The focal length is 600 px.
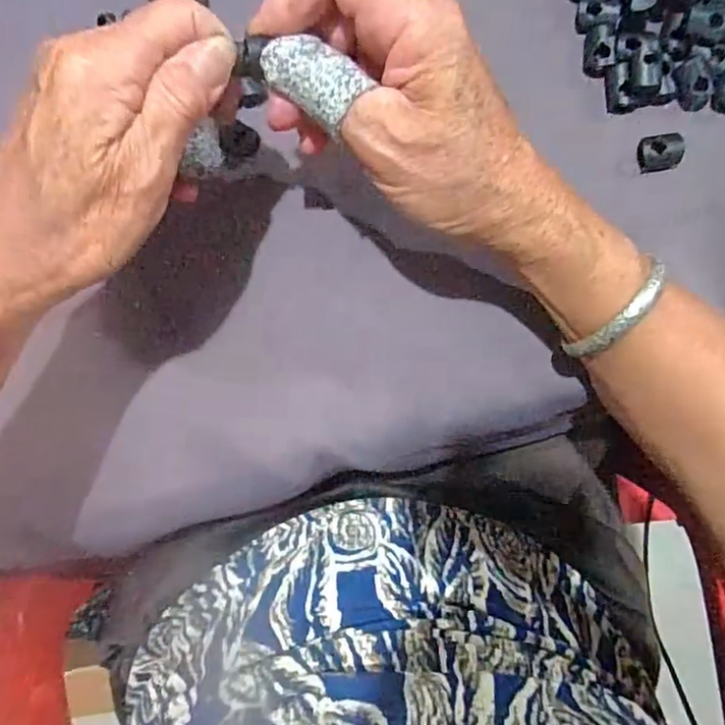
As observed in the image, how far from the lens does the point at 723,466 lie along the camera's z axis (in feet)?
0.817

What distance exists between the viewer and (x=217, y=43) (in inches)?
8.86

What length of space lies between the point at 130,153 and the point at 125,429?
16.7 centimetres

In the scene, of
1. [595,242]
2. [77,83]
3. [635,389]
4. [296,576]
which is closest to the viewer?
[77,83]

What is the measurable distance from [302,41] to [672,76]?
0.184 m

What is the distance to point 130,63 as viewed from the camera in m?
0.208

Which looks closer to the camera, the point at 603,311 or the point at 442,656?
the point at 603,311

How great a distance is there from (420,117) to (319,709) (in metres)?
0.229

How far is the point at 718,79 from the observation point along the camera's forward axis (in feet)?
0.929

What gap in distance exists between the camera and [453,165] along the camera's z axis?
0.693 feet

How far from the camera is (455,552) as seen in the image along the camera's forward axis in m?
0.328

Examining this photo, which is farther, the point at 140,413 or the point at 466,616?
the point at 140,413

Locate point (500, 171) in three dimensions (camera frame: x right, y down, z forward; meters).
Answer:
(0.049, -0.068, 0.214)

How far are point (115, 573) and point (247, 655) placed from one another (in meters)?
0.125

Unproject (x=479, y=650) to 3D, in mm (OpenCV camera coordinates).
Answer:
(53, 130, 264)

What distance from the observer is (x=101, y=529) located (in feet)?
1.098

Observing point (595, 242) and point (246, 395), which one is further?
point (246, 395)

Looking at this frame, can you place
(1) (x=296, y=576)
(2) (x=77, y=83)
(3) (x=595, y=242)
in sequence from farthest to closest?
(1) (x=296, y=576), (3) (x=595, y=242), (2) (x=77, y=83)

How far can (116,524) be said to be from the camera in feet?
1.095

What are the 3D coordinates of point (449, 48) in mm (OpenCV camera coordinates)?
(30, -105, 204)

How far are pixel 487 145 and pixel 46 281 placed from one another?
16.0 centimetres

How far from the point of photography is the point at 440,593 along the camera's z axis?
0.983ft

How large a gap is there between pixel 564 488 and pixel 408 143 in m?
0.268
